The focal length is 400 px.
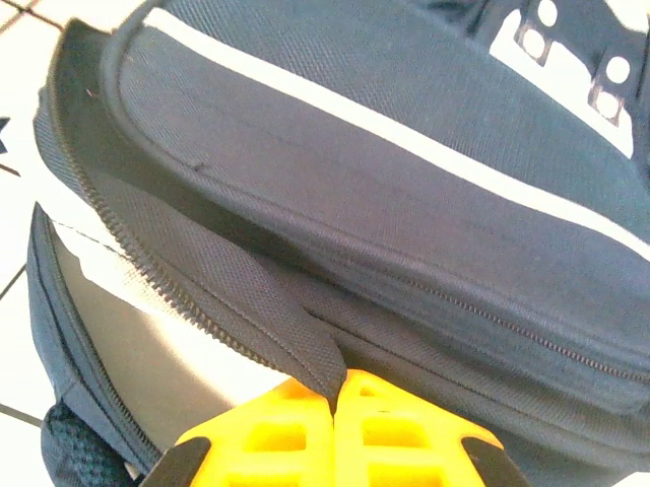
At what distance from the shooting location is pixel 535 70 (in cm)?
23.1

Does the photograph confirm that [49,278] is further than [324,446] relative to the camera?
Yes

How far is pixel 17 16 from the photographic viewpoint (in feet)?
0.814

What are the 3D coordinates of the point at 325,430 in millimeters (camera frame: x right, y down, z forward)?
(0, 30, 66)

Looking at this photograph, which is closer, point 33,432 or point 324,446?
point 324,446

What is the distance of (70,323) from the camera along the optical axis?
0.599ft

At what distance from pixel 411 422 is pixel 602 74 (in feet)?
0.907

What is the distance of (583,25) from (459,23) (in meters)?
0.106

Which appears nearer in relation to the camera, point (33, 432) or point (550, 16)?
point (33, 432)

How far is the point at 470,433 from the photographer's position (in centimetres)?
6.4

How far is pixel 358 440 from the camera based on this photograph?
0.205 feet

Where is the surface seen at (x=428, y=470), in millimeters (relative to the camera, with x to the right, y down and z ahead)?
(15, 32, 57)

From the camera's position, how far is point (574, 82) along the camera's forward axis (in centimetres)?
23.9

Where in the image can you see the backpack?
(406,152)

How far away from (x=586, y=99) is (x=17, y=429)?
0.342 m

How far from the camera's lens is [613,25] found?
0.273 meters

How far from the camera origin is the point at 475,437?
0.062m
